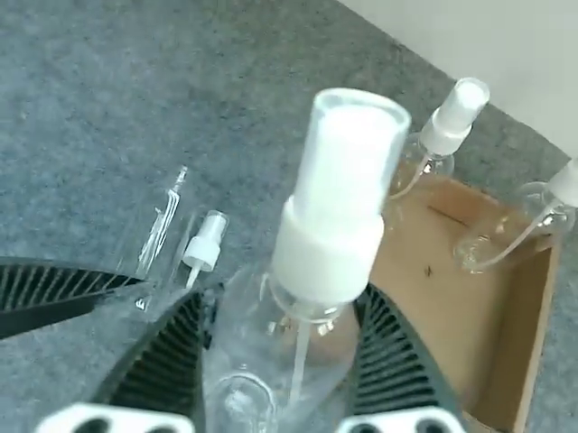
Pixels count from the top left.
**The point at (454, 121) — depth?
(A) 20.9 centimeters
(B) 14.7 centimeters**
A

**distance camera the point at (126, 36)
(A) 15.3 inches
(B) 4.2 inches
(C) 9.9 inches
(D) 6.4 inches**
A

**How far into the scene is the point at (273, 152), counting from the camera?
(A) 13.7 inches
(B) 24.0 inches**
A

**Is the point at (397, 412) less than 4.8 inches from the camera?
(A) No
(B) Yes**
B

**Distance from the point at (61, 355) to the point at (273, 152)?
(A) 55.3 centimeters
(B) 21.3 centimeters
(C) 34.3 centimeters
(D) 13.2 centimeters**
B

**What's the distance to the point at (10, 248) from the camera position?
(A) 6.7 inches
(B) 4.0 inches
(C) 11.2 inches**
C

